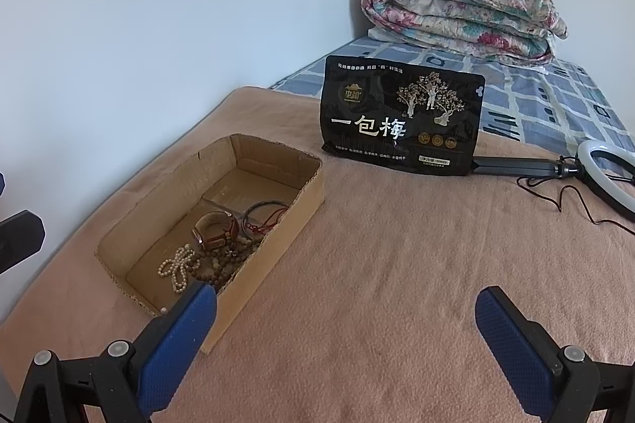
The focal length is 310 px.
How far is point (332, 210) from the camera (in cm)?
39.9
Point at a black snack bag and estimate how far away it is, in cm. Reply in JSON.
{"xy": [402, 117], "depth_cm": 44.0}
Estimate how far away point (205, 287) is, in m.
0.100
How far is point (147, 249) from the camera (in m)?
0.335
